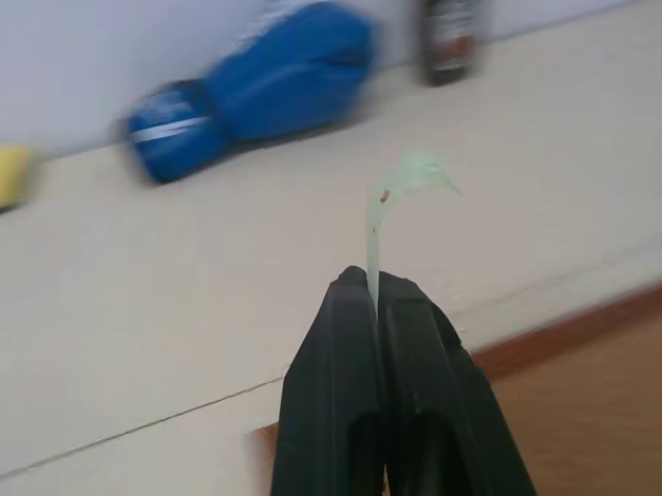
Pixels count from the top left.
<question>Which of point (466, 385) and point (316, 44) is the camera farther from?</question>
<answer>point (316, 44)</answer>
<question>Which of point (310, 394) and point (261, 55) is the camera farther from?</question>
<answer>point (261, 55)</answer>
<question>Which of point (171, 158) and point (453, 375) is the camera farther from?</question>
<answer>point (171, 158)</answer>
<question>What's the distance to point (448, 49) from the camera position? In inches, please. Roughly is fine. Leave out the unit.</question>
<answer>19</answer>
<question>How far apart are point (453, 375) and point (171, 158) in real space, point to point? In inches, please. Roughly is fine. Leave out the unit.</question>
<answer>16</answer>
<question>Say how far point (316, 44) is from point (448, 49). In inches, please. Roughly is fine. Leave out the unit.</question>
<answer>6</answer>
